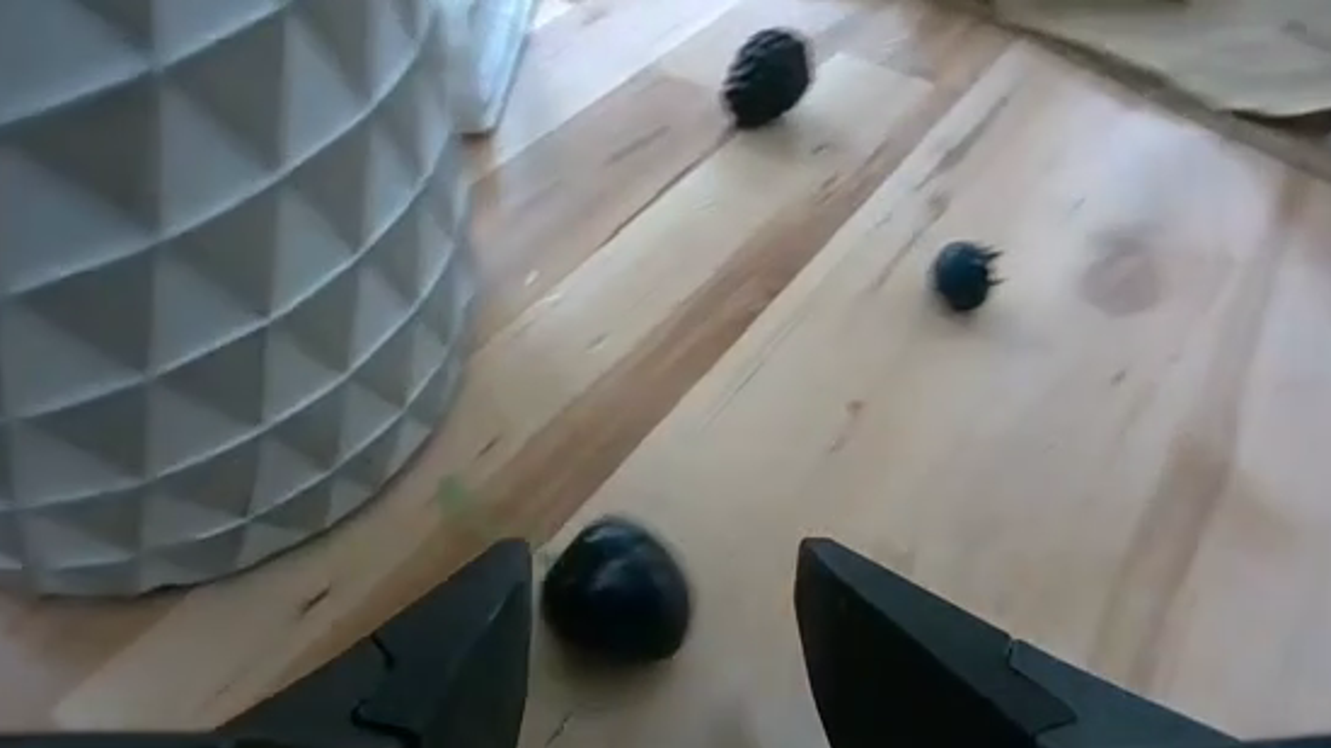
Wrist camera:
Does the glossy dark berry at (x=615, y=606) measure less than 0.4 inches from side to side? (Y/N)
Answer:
N
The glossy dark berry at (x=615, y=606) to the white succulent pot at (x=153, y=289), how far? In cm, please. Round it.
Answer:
Just about 8 centimetres.
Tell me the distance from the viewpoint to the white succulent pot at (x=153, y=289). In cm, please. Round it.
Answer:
It's roughly 9 centimetres from the lens.
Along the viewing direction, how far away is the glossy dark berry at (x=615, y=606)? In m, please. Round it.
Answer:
Somewhere near 0.12 metres.
